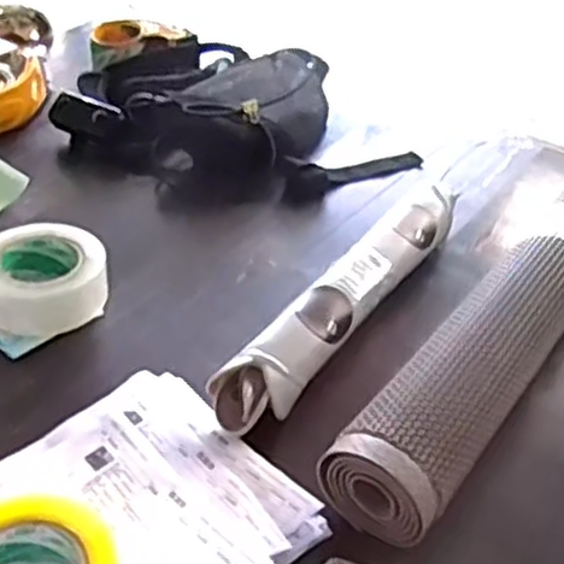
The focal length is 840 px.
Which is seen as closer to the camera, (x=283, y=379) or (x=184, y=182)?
(x=283, y=379)

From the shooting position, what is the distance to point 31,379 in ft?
2.43

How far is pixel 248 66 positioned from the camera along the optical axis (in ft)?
3.67

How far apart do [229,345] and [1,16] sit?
687 millimetres

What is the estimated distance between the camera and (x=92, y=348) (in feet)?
2.57

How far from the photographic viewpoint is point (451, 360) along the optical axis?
27.59 inches

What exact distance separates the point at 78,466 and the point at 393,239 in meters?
0.38

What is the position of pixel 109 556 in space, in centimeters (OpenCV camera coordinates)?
(-11.9, 18.9, 57.8)

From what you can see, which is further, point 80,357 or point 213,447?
point 80,357

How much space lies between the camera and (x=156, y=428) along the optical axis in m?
0.70

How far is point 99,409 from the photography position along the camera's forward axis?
2.320 ft

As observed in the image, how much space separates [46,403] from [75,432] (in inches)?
1.71

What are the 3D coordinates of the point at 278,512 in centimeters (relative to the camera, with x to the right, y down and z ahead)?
(-0.2, 17.8, 64.7)

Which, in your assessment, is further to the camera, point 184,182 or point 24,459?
point 184,182

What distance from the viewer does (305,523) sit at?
646mm

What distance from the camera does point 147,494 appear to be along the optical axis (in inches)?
25.79

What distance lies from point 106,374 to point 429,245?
0.36 meters

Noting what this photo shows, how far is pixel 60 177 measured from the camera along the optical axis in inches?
40.03

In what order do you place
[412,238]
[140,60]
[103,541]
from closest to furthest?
[103,541] → [412,238] → [140,60]

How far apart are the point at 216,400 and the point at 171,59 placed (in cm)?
61.3

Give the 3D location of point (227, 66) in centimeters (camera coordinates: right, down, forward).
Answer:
(-7.5, -29.3, 114.1)

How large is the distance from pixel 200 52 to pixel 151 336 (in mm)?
540

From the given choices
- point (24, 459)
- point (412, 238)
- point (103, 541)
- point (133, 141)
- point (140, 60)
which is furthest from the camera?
point (140, 60)
